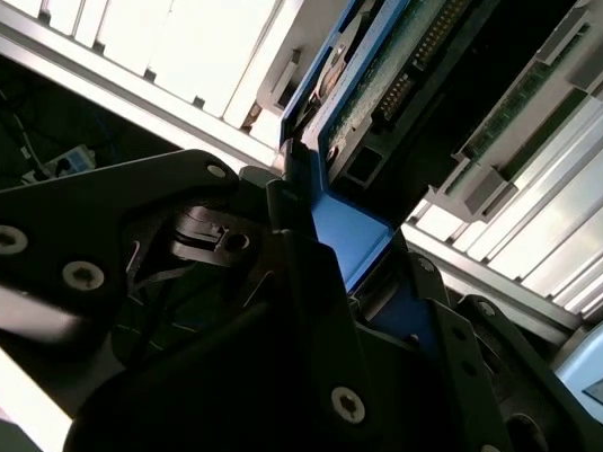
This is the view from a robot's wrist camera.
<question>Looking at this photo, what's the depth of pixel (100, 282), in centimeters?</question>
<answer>Approximately 6.8 cm</answer>
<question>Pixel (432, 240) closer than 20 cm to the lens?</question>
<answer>No</answer>
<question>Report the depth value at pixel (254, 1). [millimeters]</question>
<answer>Approximately 297 mm</answer>
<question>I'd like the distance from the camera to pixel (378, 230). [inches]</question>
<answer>Approximately 5.3 in</answer>
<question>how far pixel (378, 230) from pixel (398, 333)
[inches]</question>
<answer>Approximately 1.4 in</answer>
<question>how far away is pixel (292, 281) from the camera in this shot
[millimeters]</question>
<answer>Approximately 84 mm</answer>
